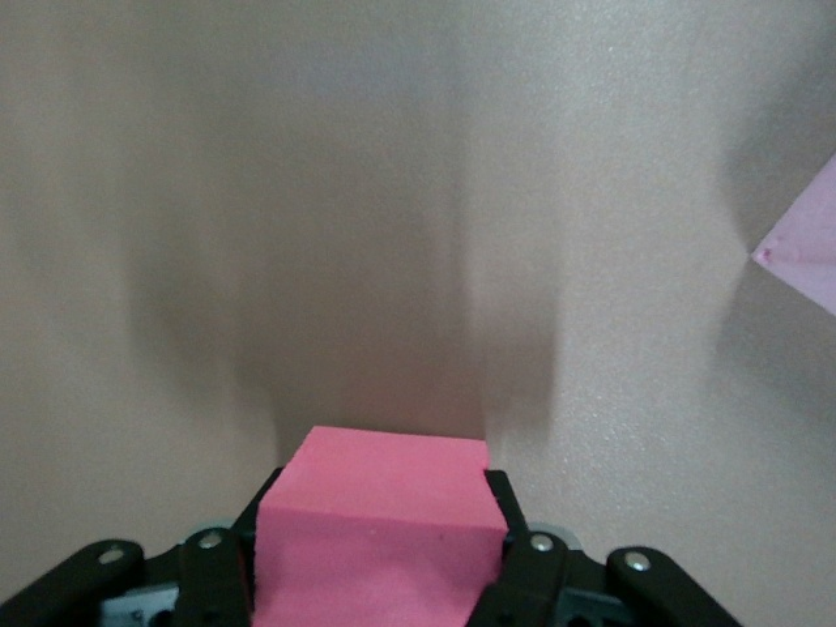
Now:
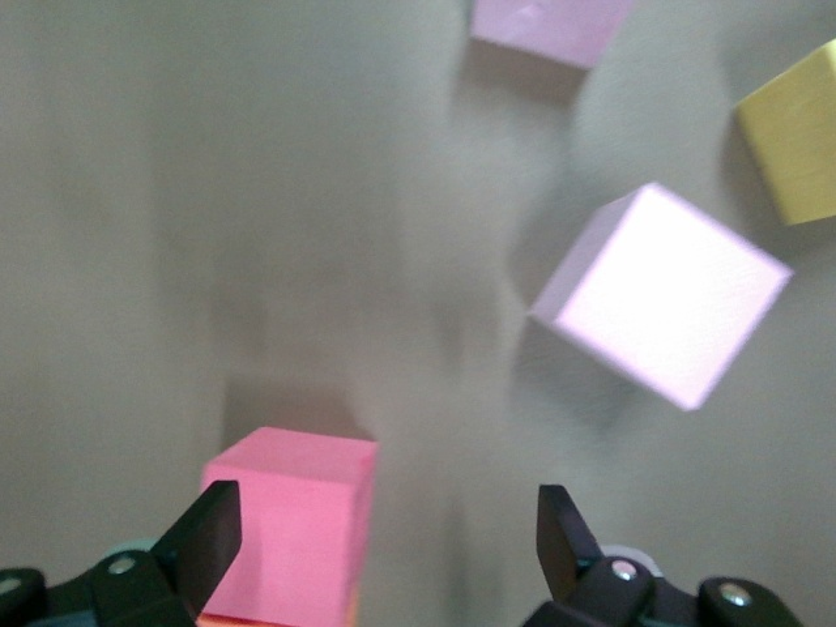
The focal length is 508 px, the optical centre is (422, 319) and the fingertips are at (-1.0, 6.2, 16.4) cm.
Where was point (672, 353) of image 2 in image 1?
out of view
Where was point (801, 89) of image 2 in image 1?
out of view
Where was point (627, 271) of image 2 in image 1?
out of view
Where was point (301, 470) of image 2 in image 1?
[402, 500]
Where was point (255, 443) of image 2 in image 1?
[319, 455]
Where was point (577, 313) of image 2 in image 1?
out of view
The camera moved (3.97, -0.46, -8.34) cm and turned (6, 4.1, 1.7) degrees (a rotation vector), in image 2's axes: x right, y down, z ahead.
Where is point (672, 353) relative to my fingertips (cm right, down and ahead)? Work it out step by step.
Same point in image 1: out of view, so can't triangulate
Depth: about 18.2 cm
Right of the camera = (x - centre x) * depth / focal length = (672 - 422) * 18.2 / 508 = 9.0 cm
Down from the camera = (y - centre y) * depth / focal length = (353 - 319) * 18.2 / 508 = 1.2 cm
From the fingertips = (right, down, depth) - fingertips = (9.0, 1.2, 18.2) - (-1.0, 6.2, 16.4) = (10.0, -5.0, 1.8) cm
Between the fingers? no
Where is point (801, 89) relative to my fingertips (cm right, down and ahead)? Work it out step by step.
Same point in image 1: out of view, so can't triangulate
Depth: about 20.5 cm
Right of the camera: about 15.5 cm
Down from the camera: about -9.4 cm
From the fingertips = (right, down, depth) - fingertips = (15.5, -9.4, 20.5) - (-1.0, 6.2, 16.4) = (16.5, -15.6, 4.1) cm
Between the fingers? no
